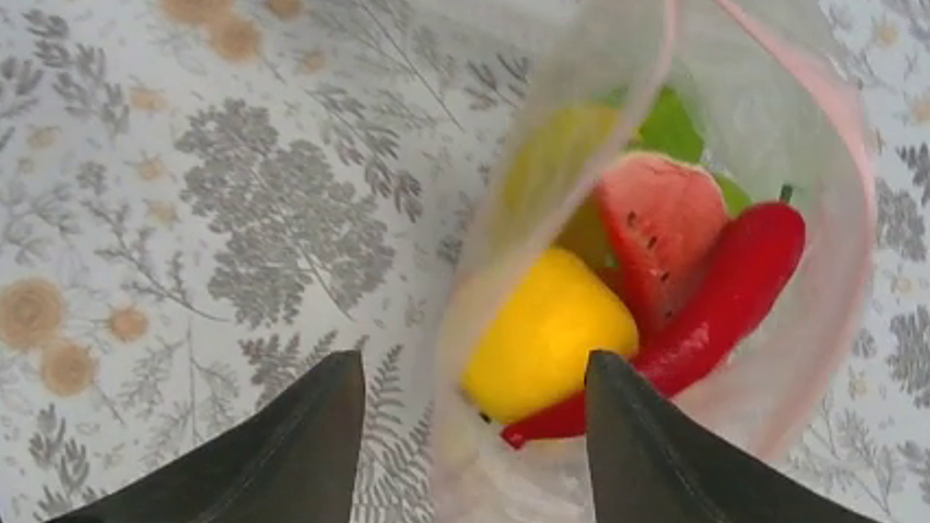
* **lateral correction for the lemon at column 559, row 316:** Right.
* **forward fingertip travel left to the lemon at column 559, row 316:** 11 centimetres.
